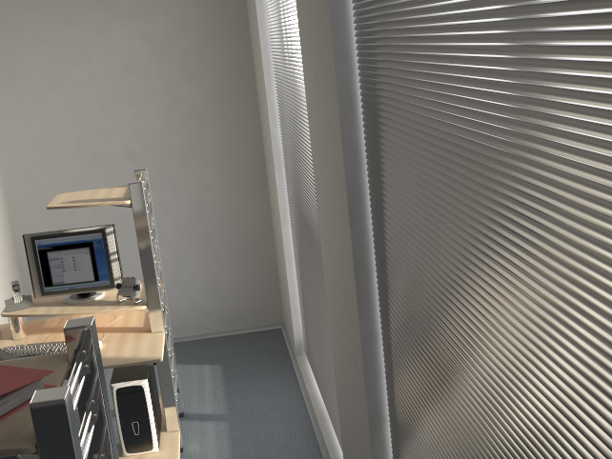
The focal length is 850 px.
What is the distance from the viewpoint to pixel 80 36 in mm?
5967

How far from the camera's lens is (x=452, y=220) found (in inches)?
72.4

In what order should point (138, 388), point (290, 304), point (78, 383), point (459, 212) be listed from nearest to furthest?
1. point (459, 212)
2. point (78, 383)
3. point (138, 388)
4. point (290, 304)

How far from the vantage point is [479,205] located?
5.41 feet

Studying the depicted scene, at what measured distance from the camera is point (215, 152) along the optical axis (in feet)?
20.6

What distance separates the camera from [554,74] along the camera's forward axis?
1237 mm

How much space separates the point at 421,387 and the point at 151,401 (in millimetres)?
2395

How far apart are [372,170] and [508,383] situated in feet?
3.79

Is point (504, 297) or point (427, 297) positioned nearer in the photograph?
point (504, 297)

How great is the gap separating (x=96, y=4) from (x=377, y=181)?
4.02 metres

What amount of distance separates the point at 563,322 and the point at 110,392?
479 centimetres

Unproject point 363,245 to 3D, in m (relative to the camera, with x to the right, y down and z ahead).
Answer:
(0.19, 0.05, 2.81)

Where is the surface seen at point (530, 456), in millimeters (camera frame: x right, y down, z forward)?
(403, 409, 1542)

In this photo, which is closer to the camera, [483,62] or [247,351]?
[483,62]

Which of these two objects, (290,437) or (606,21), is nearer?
(606,21)

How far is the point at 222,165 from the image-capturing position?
248 inches

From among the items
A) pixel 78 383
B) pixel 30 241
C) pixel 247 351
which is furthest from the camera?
pixel 247 351

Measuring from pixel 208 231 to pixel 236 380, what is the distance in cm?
126

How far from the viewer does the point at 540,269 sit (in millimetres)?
1374

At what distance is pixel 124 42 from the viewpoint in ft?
19.7

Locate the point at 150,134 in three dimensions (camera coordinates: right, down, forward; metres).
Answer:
(-1.15, -0.70, 6.18)

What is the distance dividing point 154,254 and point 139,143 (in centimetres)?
150

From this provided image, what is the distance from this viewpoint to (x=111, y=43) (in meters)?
6.01
